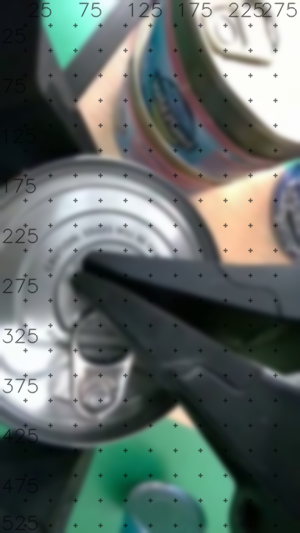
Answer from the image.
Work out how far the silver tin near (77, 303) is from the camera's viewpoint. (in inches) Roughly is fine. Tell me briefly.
Roughly 3 inches.
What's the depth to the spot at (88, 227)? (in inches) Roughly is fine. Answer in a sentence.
I'd say 3 inches.
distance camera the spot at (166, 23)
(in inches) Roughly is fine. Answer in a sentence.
It's 4 inches away.
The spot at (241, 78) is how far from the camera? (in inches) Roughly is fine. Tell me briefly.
3 inches, roughly.
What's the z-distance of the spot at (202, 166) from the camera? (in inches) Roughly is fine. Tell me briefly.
Around 5 inches.
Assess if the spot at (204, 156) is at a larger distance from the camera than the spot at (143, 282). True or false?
True.
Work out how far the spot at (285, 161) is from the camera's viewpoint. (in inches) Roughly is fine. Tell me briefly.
4 inches.
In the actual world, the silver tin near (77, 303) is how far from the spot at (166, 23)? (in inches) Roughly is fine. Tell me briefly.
Around 4 inches, point to point.
